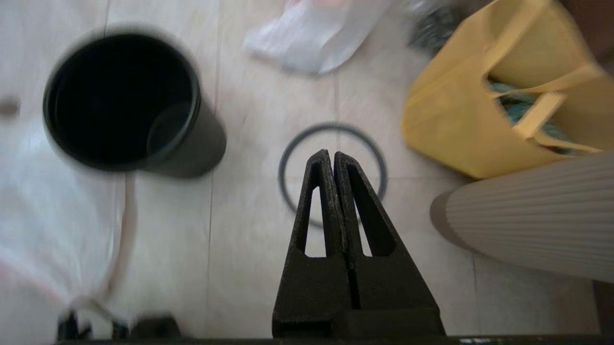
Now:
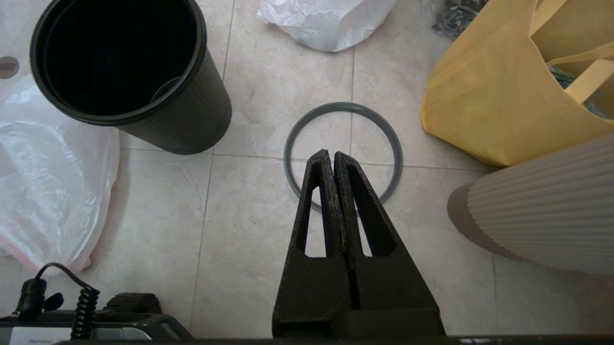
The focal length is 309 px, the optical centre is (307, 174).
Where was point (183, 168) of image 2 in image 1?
[186, 194]
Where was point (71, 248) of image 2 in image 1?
[91, 278]
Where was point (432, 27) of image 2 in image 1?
[408, 44]
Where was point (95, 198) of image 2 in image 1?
[108, 229]
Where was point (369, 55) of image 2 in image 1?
[351, 75]
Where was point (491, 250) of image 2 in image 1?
[470, 251]
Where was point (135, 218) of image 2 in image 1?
[145, 244]
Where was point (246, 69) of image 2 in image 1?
[237, 96]
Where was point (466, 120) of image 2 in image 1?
[441, 138]
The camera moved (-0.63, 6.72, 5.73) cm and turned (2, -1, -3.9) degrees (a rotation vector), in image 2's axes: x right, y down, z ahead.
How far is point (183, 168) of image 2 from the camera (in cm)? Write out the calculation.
Match in image 1: (186, 194)
Lens distortion: small
With the camera's turn undone = (186, 194) rotated by (-2, 1, 3.9) degrees = (190, 197)
Parallax in y = 197 − 168 = 29 px
Pixels from centre = 197 − 174 = 23 px
Depth = (focal length × move down − pixels from centre × move ahead) ÷ parallax = (309 × 6.72 − 23 × 5.73) ÷ 29 = (2076.48 − 131.79) ÷ 29 = 1944.69 ÷ 29 = 67.1 cm
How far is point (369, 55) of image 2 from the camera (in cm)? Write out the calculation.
Match in image 1: (351, 75)
Lens distortion: small
With the camera's turn undone = (351, 75) rotated by (-2, 1, 3.9) degrees = (362, 90)
Parallax in y = 90 − 55 = 35 px
Pixels from centre = 90 − 174 = -84 px
Depth = (focal length × move down − pixels from centre × move ahead) ÷ parallax = (309 × 6.72 − (-84) × 5.73) ÷ 35 = (2076.48 − (-481.32)) ÷ 35 = 2557.8 ÷ 35 = 73.1 cm
